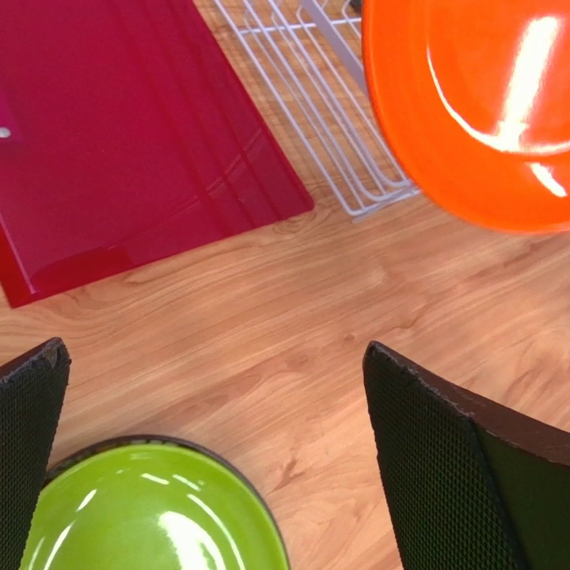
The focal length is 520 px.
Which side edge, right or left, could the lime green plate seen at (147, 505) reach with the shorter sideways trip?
left
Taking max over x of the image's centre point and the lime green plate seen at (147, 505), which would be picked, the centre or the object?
the centre
